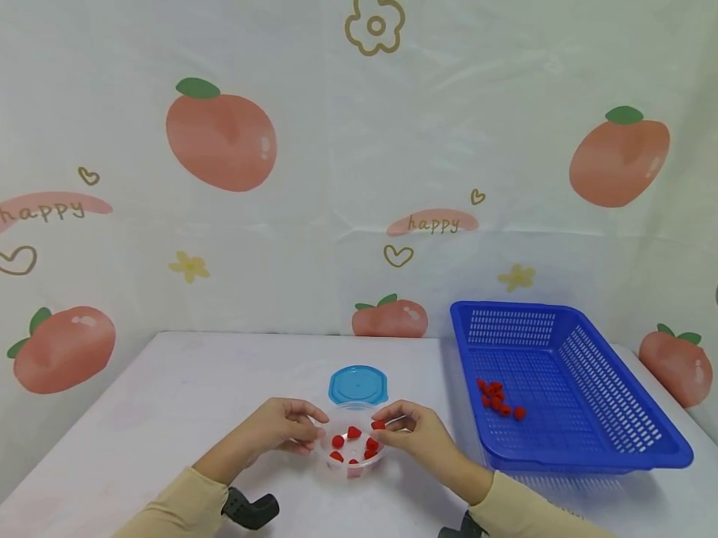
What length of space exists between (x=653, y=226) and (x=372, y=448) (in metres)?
0.611

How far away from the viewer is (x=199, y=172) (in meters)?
0.564

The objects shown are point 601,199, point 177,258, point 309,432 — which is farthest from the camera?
point 177,258

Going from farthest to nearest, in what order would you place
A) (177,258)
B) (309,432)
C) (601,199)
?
(177,258) → (601,199) → (309,432)

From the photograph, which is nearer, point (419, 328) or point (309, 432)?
point (309, 432)

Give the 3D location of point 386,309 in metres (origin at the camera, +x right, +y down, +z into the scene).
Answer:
(0.058, 0.092, 0.702)

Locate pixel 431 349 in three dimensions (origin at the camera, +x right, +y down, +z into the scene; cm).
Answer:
(14.8, 18.3, 70.1)

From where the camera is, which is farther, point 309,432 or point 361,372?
point 361,372

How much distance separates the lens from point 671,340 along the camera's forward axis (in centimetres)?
59.8

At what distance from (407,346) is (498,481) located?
35.9 cm

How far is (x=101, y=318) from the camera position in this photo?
0.689 m

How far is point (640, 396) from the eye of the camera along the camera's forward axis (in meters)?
0.469

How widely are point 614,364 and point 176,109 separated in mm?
782

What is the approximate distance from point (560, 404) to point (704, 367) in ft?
0.818

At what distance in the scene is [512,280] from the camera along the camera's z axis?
0.651 m

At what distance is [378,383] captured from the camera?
0.621 metres

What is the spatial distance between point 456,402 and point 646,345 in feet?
1.418

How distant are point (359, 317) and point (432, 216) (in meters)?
0.279

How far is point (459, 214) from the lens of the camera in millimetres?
587

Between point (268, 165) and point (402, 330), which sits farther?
point (402, 330)

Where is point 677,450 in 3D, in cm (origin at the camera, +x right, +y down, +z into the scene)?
(39.8, 25.3, 39.8)

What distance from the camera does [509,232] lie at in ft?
1.969

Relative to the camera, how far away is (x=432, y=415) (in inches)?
17.52
